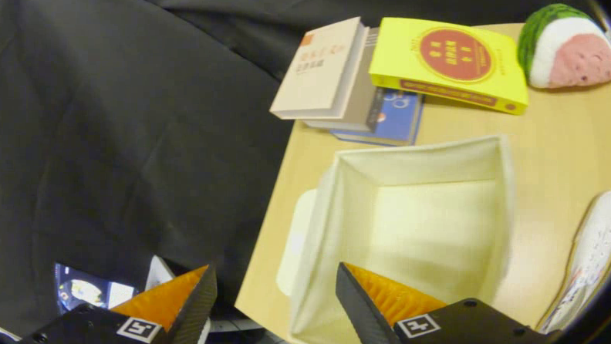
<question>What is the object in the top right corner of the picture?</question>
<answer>A pink, white and green plush toy</answer>
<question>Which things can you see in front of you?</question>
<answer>I can see some books, a bright yellow item with a red circle, an open cream bin, a plush toy, a light wooden table, black cloth and my gripper fingers.</answer>
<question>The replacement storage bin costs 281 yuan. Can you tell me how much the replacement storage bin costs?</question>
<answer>The replacement storage bin costs 281 yuan.</answer>
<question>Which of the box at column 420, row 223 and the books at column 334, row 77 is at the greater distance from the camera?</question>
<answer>The books.</answer>
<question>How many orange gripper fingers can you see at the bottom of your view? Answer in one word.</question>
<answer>Two</answer>
